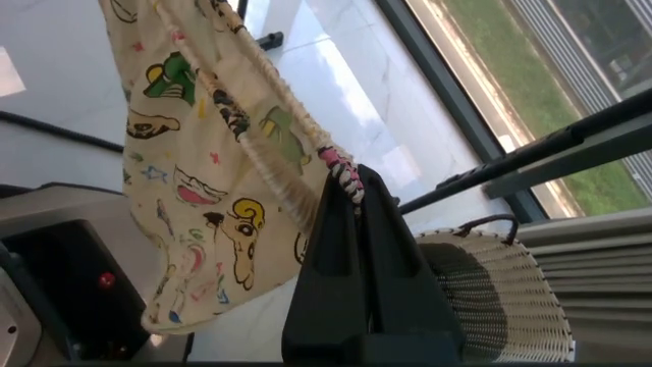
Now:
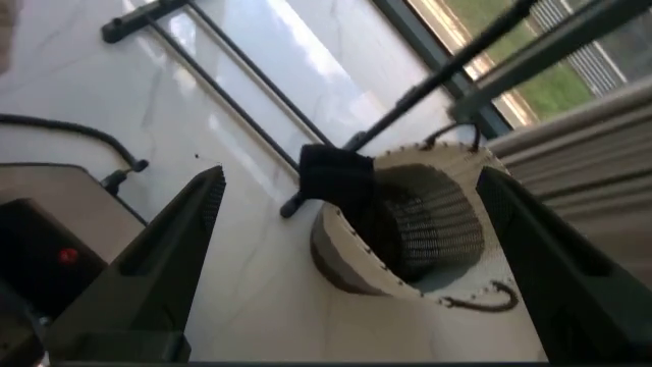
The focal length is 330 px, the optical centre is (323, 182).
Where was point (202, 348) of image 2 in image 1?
out of view
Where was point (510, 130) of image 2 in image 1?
[546, 219]
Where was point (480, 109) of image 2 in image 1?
[516, 192]
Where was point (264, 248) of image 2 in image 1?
[282, 298]
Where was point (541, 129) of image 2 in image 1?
[578, 227]
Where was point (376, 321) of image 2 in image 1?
out of view
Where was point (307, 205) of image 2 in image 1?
hidden
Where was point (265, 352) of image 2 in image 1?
out of view
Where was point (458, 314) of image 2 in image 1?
out of view
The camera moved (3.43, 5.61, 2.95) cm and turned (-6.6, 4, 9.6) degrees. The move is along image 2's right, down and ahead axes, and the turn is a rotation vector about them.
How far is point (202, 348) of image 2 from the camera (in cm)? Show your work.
Same point in image 1: out of view, so can't triangulate
Estimated depth ≈ 82.7 cm
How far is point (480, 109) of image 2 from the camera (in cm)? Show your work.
Same point in image 1: (516, 192)
Lens distortion: small
Without the rotation = (516, 192) rotated by (6.6, -4, -9.6) degrees = (484, 125)
Parallax in y = 125 - 109 = 16 px
Pixels from centre = 125 - 182 = -57 px
Depth = (focal length * move down - pixels from centre * move ahead) / parallax = (330 * 5.61 - (-57) * 2.95) / 16 = (1851.3 - (-168.15)) / 16 = 2019.45 / 16 = 126.2 cm
